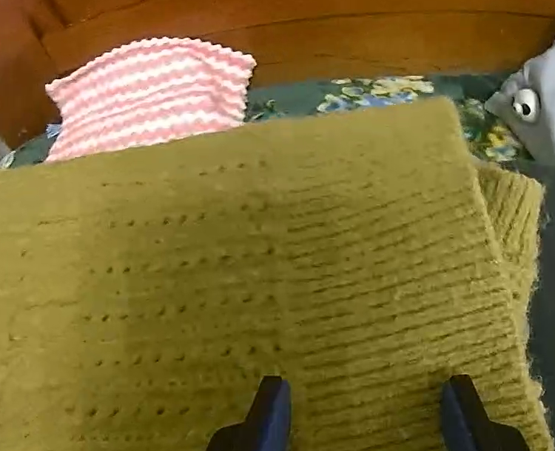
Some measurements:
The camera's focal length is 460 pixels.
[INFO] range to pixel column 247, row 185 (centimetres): 16.9
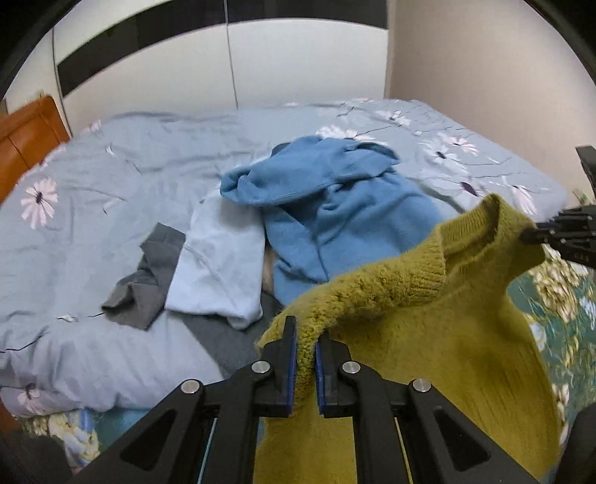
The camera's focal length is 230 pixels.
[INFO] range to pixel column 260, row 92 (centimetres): 107.5
